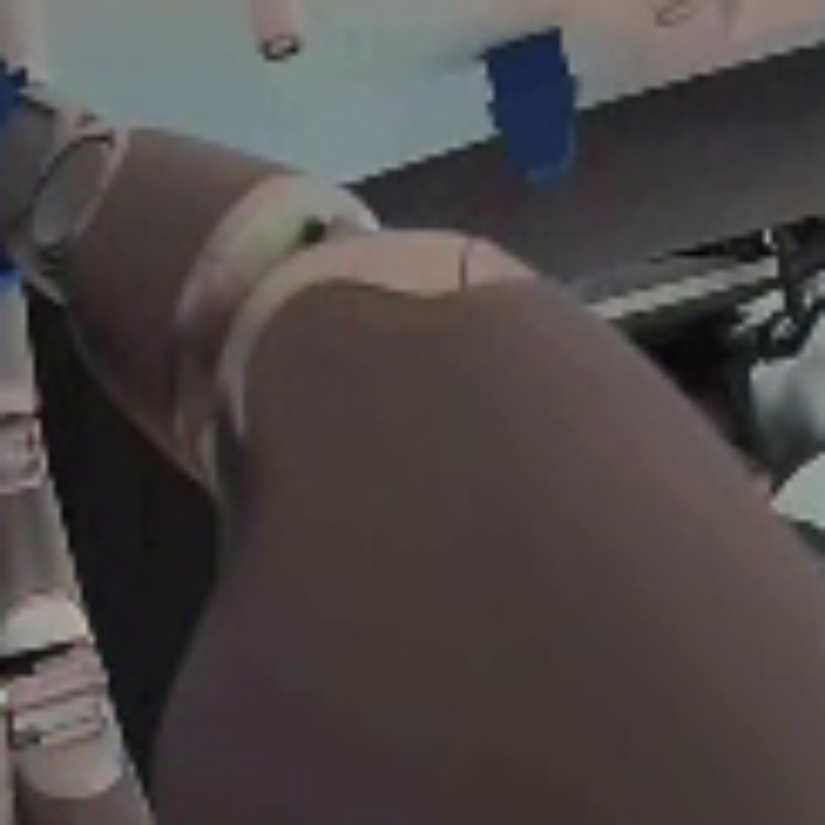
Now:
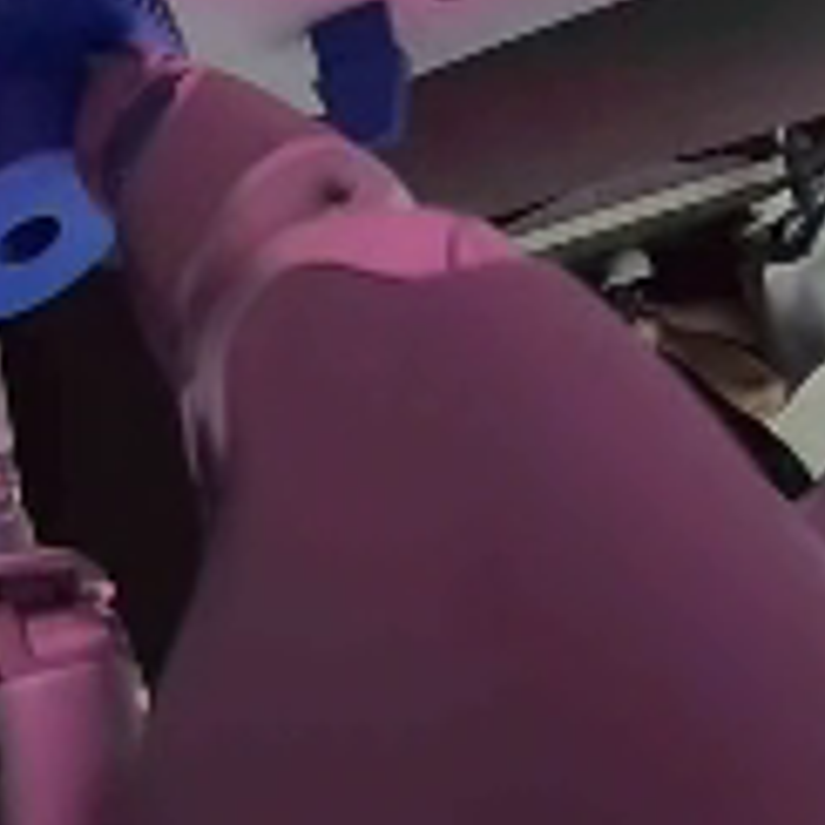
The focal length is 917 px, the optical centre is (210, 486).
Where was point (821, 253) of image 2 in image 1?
[811, 352]
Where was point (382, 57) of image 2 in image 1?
[557, 86]
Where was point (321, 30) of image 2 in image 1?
[498, 56]
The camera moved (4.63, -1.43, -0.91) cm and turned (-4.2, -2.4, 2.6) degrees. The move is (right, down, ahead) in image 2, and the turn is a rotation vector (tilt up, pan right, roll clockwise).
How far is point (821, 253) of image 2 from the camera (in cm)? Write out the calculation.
Match in image 1: (811, 352)
Lens distortion: too large to triangulate
Estimated depth ≈ 130.8 cm
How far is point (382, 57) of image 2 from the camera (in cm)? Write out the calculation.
Match in image 1: (557, 86)
Lens distortion: too large to triangulate
Estimated depth ≈ 19.6 cm
